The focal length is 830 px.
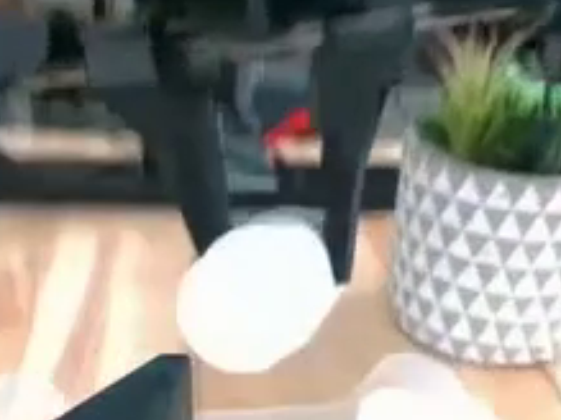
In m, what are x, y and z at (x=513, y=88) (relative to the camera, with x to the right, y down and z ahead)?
(0.134, -0.069, 0.477)

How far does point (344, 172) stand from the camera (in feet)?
0.860

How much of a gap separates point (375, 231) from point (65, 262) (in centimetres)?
24.5

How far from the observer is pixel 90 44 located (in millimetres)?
267

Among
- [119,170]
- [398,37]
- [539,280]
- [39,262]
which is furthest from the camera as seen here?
[119,170]

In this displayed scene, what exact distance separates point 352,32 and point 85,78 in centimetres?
8.4

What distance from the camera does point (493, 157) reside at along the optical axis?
0.480 metres

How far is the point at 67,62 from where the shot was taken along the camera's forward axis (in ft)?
0.887

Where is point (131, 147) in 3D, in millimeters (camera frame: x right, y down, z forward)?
(-132, -55, 763)

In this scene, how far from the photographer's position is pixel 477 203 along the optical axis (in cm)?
46.6

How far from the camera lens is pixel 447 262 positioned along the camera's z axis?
49.1 centimetres

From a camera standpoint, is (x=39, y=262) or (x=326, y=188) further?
(x=39, y=262)

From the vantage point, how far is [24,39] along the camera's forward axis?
0.268m

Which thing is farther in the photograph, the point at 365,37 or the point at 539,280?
the point at 539,280

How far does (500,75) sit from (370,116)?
0.249 meters

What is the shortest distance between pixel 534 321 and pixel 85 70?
1.086ft

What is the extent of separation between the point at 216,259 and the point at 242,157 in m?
0.486

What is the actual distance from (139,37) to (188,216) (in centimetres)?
5.8

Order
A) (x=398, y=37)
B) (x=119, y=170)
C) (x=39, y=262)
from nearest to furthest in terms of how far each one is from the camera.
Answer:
(x=398, y=37) → (x=39, y=262) → (x=119, y=170)

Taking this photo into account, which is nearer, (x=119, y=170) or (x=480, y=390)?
(x=480, y=390)

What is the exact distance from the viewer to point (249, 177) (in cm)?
70.4

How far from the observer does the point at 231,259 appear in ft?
0.760

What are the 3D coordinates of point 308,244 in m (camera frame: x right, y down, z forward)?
(0.008, 0.010, 0.241)
